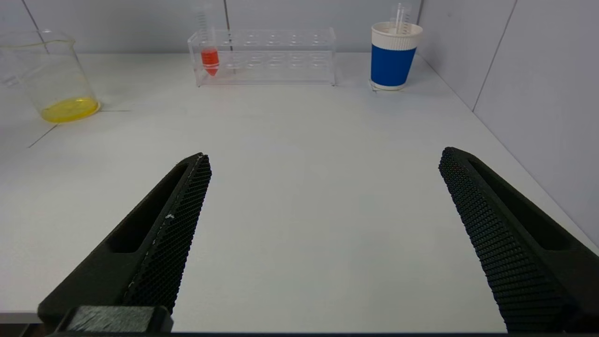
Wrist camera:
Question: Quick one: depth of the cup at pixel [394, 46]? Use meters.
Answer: 0.449 m

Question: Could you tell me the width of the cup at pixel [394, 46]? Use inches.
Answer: 2.5 in

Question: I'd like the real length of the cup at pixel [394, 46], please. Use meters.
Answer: 0.089 m

